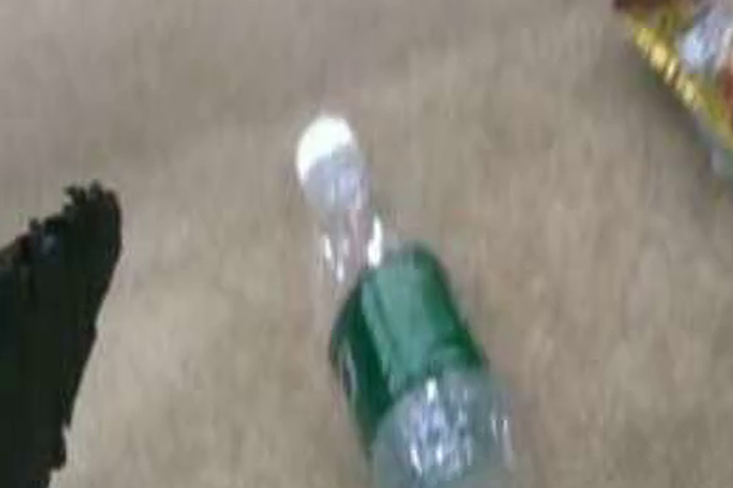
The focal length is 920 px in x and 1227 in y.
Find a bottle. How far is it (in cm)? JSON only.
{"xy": [432, 415], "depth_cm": 34.8}
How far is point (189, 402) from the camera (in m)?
0.430
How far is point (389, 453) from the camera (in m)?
0.352
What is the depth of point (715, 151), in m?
0.479
